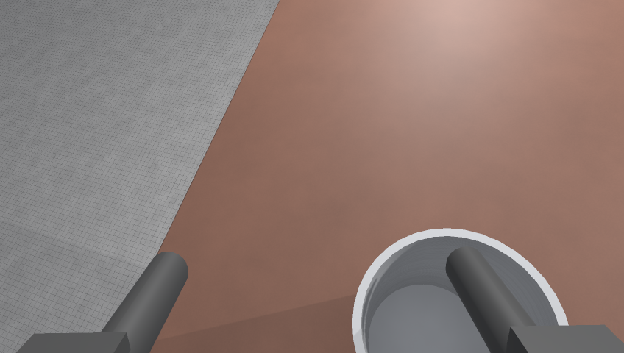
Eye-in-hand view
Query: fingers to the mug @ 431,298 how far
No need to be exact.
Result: Around 0.11 m.
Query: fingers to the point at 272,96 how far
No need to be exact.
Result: Around 0.20 m.
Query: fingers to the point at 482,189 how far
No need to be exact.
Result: Around 0.15 m.
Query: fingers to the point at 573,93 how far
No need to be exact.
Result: Around 0.24 m.
